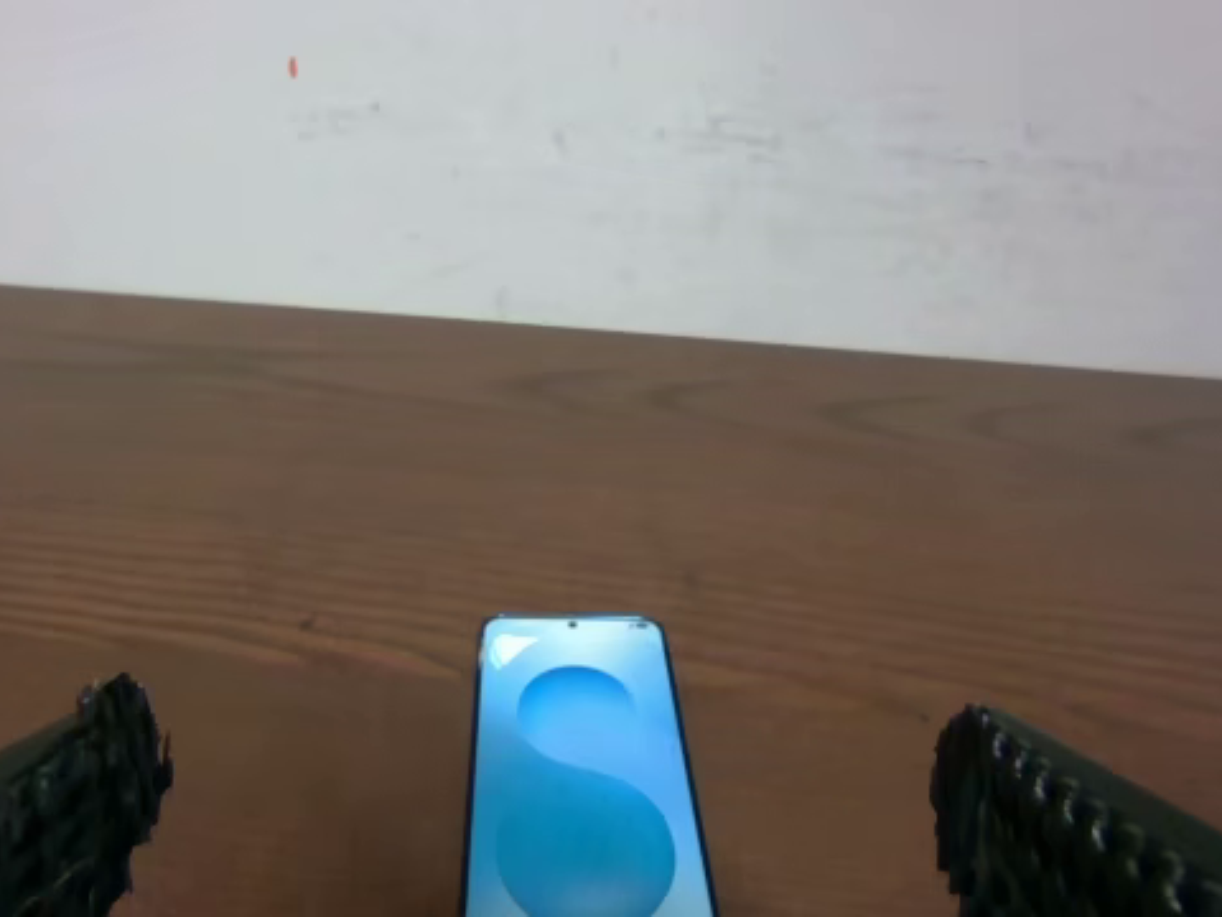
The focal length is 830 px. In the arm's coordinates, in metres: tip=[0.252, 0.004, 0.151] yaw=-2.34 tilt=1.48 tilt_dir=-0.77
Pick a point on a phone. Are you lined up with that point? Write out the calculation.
Phone: pixel (584, 841)
Where the gripper would land if lowered straight down: below the picture
Error right in the picture ≈ 0.021 m
Error up in the picture ≈ 0.094 m
Picture right, in the arm's axes = (cos(yaw), sin(yaw)) = (cos(-2.34), sin(-2.34)) = (-0.696, -0.718)
Picture up, in the arm's axes = (-sin(yaw), cos(yaw)) = (0.718, -0.696)
Move = error right × picture right + error up × picture up = 0.021 × (-0.696, -0.718) + 0.094 × (0.718, -0.696) = (0.053, -0.081) m
Goal = tip + move = (0.252, 0.004) + (0.053, -0.081) = (0.305, -0.077) m
Length of the move = √(0.053² + (-0.081)²) = 0.097 m
Lined up (within 0.02 m)? 0.097 ≥ 0.02, so no
